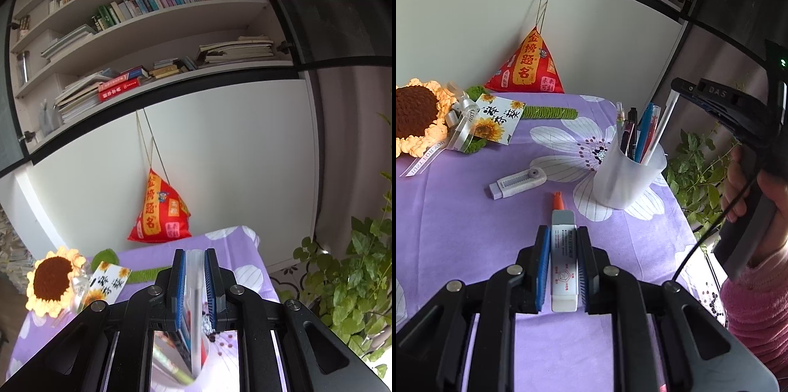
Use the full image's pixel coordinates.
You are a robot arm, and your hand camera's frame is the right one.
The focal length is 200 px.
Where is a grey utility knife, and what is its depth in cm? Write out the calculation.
Position in the image: (517, 184)
Edges: (491, 193), (544, 172)
Size in the image = sqrt((544 - 491)^2 + (193 - 172)^2) = 57 px
True size ≈ 7.8 cm
Distance = focal length * true size / size in the image = 200 * 7.8 / 57 = 27.4 cm
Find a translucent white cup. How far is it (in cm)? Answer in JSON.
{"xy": [625, 181], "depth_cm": 23.3}
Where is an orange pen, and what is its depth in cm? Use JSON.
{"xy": [557, 199], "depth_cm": 25.7}
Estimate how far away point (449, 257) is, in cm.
18.7
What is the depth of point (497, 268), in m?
0.195
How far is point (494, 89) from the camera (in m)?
0.463
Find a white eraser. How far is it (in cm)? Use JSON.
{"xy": [563, 262], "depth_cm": 10.7}
